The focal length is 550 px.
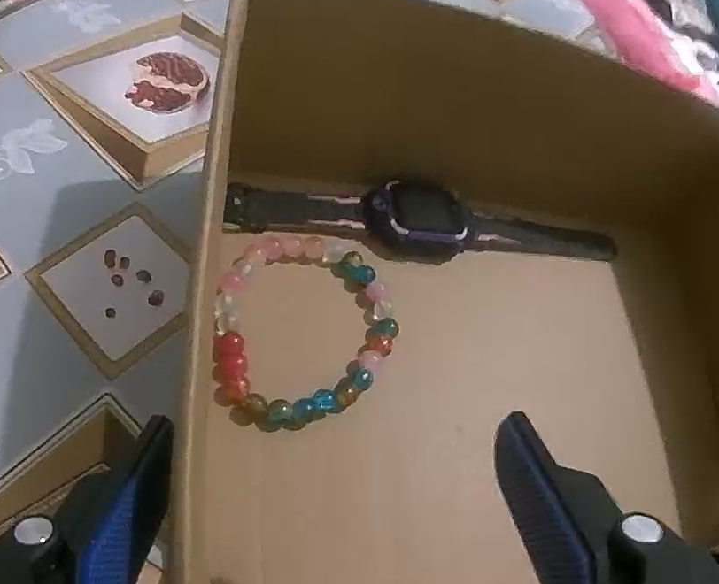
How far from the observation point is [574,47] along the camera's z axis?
21.6 cm

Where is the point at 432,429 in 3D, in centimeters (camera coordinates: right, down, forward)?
(3.0, 5.7, 21.8)

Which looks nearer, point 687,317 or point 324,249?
point 324,249

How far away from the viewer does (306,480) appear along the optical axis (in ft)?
0.634

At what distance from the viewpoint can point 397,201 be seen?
0.866 ft

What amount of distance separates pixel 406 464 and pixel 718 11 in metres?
0.832

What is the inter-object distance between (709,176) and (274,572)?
32.1 cm

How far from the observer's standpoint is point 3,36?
27.7 centimetres

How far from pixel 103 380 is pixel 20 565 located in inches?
5.69

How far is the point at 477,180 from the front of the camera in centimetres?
28.3

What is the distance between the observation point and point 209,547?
0.560ft

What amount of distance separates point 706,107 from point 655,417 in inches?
6.69

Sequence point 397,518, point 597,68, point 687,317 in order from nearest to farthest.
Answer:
point 397,518 < point 597,68 < point 687,317

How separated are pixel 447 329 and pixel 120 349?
0.471 feet

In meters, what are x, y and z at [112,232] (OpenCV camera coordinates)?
(-0.113, -0.027, 0.230)

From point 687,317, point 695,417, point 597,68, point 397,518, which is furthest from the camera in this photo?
point 687,317

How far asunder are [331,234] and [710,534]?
0.259m

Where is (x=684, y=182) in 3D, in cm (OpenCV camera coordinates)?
(20.2, -6.7, 28.9)

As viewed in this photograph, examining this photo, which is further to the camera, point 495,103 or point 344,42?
point 495,103

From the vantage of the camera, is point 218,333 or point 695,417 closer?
point 218,333

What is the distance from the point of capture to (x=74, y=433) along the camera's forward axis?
179 mm

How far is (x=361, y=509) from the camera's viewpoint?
192 millimetres

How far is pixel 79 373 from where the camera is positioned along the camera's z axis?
191mm
